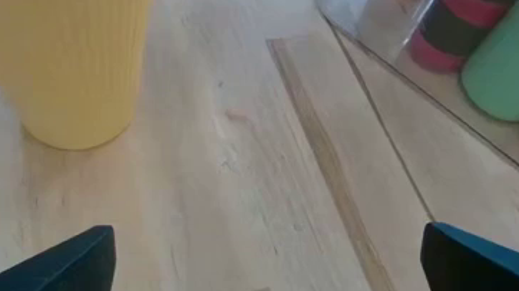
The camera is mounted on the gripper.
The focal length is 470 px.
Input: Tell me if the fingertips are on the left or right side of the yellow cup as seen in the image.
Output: right
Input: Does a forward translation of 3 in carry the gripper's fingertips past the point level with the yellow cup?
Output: yes
